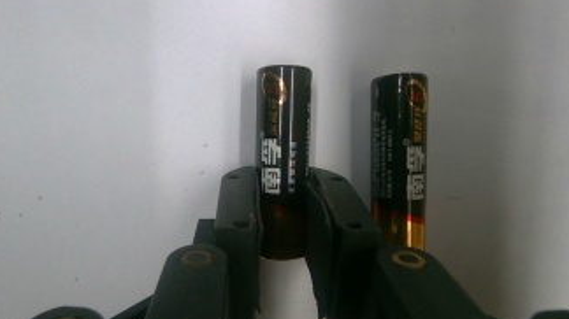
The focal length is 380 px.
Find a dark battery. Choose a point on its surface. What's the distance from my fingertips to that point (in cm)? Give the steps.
Where the fingertips would meet: at (280, 213), depth ≈ 11.2 cm
Dark battery: at (397, 90), depth ≈ 9.4 cm
Ahead = object depth − fingertip depth = 9.4 − 11.2 = -1.8 cm
Right of the fingertips ≈ 2.8 cm
Down from the fingertips ≈ -3.1 cm
Straight-line distance = √(ahead² + right² + down²) = √((-1.8)² + 2.8² + (-3.1)²) = 4.5 cm
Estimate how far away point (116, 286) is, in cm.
11.2
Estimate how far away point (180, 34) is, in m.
0.10
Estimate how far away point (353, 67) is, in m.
0.11
